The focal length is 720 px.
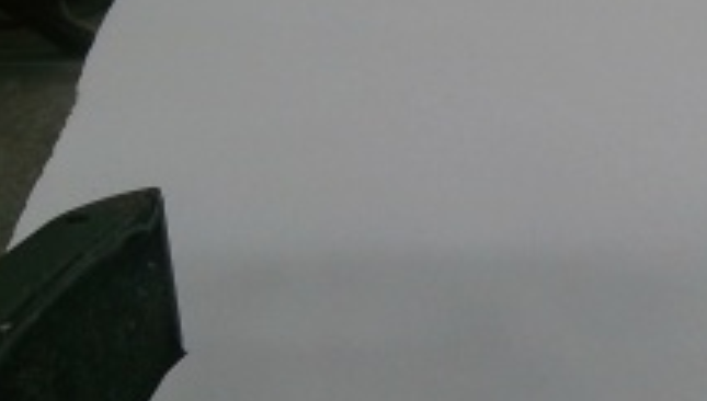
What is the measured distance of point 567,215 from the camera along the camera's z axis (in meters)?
0.17

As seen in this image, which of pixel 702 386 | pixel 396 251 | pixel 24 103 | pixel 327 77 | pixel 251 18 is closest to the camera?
pixel 702 386

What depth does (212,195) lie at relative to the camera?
175 mm

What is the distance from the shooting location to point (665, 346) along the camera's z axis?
0.479ft

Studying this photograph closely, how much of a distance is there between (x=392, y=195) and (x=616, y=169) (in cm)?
6.2

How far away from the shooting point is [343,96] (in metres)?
0.20

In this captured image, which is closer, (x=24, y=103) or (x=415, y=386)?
(x=415, y=386)

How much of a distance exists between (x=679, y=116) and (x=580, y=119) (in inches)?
1.24

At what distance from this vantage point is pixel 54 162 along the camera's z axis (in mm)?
181

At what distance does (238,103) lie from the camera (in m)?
0.20

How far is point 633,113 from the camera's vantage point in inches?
7.91

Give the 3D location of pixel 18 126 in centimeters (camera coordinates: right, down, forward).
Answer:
(-56.0, -12.5, 129.4)

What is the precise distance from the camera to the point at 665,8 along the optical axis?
0.24m

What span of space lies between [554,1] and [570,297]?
0.426 feet

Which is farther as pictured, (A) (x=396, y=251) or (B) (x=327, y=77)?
(B) (x=327, y=77)

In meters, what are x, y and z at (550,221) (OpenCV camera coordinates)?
(0.049, 0.005, 0.171)

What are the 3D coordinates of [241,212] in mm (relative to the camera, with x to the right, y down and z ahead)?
(-25, 3, 171)

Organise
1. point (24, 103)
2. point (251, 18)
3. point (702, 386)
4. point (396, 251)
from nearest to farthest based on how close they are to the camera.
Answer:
point (702, 386), point (396, 251), point (251, 18), point (24, 103)

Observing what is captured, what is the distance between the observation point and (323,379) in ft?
0.46

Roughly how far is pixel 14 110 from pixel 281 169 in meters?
1.28

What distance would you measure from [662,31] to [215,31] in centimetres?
14.7

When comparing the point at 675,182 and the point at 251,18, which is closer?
the point at 675,182

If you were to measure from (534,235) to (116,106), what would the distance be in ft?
0.37
